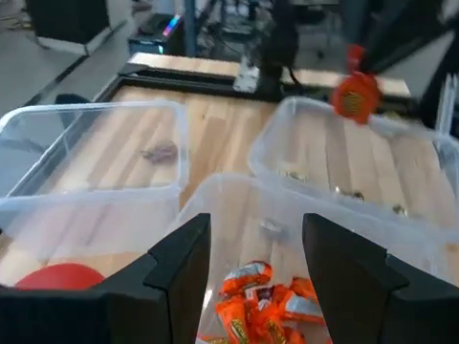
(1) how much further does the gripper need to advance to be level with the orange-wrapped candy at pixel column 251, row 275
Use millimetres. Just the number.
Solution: 235
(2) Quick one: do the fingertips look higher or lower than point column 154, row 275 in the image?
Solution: higher
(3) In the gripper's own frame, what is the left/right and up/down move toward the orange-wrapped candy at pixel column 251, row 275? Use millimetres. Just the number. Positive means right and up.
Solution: [13, -204]
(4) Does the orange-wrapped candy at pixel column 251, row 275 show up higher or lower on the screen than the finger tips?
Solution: lower
